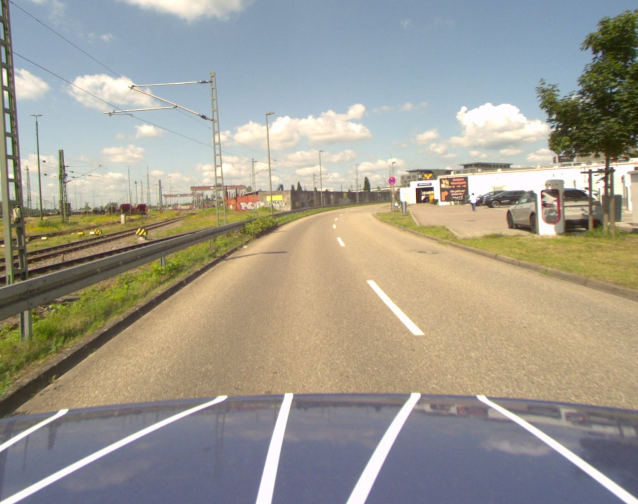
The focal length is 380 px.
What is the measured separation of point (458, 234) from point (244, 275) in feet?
34.1

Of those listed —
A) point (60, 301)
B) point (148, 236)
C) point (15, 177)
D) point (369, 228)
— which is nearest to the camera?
point (60, 301)

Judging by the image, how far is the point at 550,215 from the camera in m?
13.0

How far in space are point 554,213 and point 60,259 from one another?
18.5 metres

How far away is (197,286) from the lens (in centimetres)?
770

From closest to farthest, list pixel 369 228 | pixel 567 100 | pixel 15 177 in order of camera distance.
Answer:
pixel 15 177, pixel 567 100, pixel 369 228

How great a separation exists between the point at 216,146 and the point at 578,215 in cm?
1365

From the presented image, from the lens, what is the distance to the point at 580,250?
959cm

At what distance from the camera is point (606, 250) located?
9.51 meters

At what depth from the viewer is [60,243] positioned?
21.2 meters

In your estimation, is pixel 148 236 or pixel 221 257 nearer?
pixel 221 257

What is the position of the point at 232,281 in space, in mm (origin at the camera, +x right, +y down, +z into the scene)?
(-1923, 622, 8156)

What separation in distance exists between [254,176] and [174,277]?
1637 inches

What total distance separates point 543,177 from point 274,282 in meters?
56.0

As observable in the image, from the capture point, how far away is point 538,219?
12.0 meters

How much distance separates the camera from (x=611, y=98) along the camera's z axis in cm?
921

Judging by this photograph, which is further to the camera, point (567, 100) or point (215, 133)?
point (215, 133)

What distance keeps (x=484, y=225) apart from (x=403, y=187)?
196 ft

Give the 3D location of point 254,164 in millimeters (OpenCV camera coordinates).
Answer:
(-8652, -11385, 47505)

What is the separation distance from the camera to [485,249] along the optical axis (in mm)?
11419

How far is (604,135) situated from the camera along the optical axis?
9.29 metres

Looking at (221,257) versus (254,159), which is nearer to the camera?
(221,257)

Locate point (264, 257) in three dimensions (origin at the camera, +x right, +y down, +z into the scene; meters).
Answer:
(-1.77, 0.14, 11.66)
